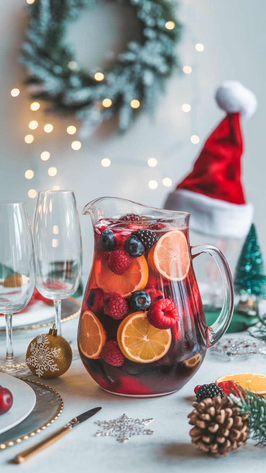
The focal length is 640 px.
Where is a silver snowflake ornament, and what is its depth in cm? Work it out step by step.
Location: (124, 428)
Endpoints: (96, 432), (151, 430)
Size in pixels = √((151 - 96)² + (432 - 430)²) = 55 px
True size ≈ 5.7 cm
Depth = focal length · true size / size in pixels = 640 · 5.7 / 55 = 66.3 cm
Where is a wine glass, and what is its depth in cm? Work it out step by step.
Location: (57, 247)
Endpoints: (56, 190), (59, 334)
Size in pixels = √((59 - 56)² + (334 - 190)²) = 144 px
True size ≈ 19.2 cm
Depth = focal length · true size / size in pixels = 640 · 19.2 / 144 = 85.3 cm
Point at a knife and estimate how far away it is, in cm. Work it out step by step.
Location: (55, 436)
Endpoints: (12, 462), (100, 407)
Size in pixels = √((100 - 12)² + (462 - 407)²) = 104 px
True size ≈ 10.3 cm
Depth = focal length · true size / size in pixels = 640 · 10.3 / 104 = 63.4 cm
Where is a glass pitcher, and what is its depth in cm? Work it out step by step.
Location: (146, 301)
Endpoints: (139, 204), (150, 396)
Size in pixels = √((150 - 139)² + (396 - 204)²) = 192 px
True size ≈ 21.4 cm
Depth = focal length · true size / size in pixels = 640 · 21.4 / 192 = 71.3 cm
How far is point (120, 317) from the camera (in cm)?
69.1
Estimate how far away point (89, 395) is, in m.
0.730
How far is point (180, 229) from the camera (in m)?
0.737
